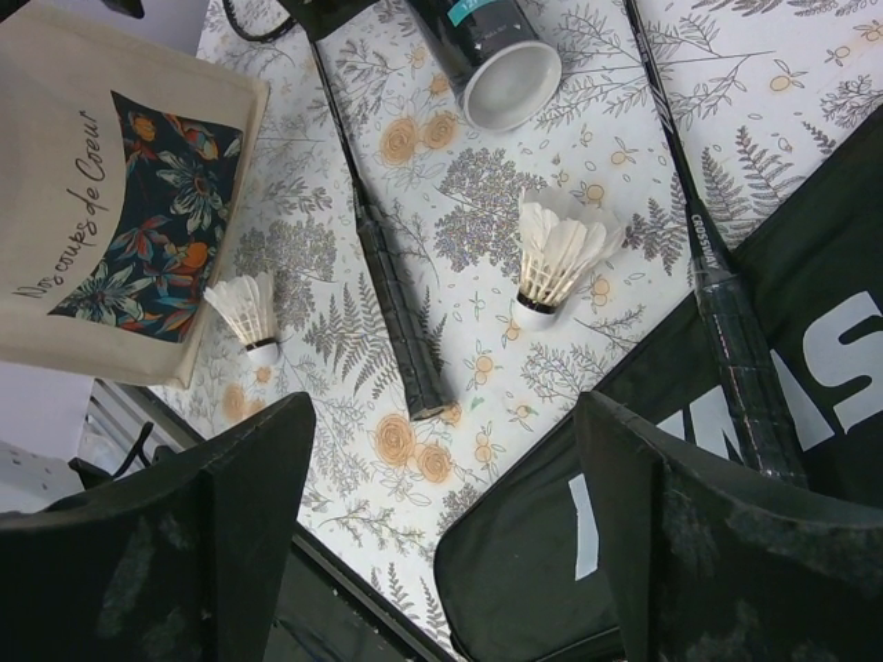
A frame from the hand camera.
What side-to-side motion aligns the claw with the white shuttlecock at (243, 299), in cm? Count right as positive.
-17.6
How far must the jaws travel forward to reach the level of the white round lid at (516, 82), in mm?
269
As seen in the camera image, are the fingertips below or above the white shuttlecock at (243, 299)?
Below.
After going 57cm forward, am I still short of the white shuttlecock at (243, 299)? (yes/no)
No.
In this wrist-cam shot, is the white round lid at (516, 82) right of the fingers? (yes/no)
Yes.
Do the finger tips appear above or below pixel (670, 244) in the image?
Below.
